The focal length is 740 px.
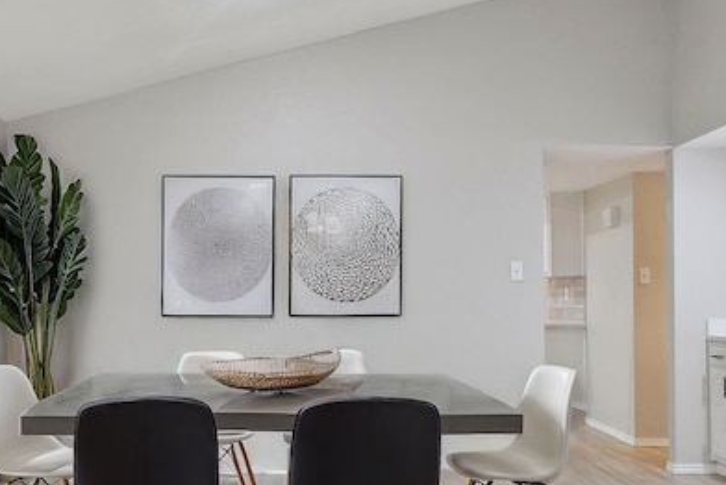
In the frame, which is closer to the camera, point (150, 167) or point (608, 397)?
point (150, 167)

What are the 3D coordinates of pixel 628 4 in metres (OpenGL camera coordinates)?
(1.70, 1.53, -4.86)

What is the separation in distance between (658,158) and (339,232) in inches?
90.2

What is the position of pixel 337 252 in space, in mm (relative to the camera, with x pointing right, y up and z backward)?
(-160, -66, -4603)

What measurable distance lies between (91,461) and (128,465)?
11cm

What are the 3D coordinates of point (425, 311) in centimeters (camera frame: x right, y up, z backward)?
(39, -44, -465)

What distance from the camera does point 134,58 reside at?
415 cm

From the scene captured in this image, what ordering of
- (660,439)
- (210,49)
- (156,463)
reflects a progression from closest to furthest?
(156,463) < (210,49) < (660,439)

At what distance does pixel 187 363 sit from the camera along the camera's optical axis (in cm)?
382

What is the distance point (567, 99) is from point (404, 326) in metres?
1.80

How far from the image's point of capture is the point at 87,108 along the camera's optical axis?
461 centimetres

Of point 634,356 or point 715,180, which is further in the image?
point 634,356

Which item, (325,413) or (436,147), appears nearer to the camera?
(325,413)

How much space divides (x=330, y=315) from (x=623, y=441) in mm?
2764

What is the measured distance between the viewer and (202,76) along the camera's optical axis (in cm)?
467

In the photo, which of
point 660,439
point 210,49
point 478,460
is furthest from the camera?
point 660,439

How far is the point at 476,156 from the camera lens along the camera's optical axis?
4.74 metres

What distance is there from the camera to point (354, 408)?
2079 millimetres

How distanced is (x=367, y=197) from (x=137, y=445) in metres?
2.82

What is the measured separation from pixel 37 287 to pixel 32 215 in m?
0.44

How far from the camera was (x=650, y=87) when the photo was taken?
4841 mm

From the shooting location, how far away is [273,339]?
4.57 metres

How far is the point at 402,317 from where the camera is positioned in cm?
463
